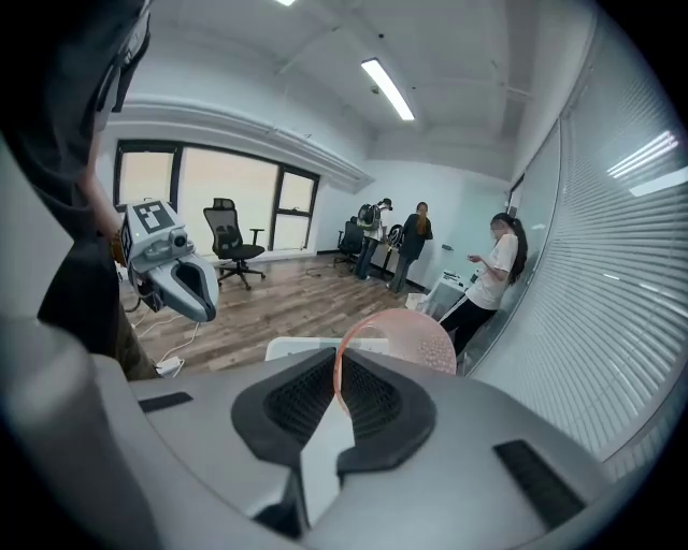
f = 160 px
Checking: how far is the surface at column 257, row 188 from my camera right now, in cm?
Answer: Approx. 249.2 cm.
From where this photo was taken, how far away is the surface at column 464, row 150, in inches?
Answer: Approx. 88.7 in.
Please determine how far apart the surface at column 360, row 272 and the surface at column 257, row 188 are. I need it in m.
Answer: Approx. 2.440 m.
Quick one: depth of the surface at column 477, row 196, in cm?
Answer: Approx. 230.1 cm.
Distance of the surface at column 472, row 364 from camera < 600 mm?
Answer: No.
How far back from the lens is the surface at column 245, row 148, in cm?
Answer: Approx. 185.6 cm.
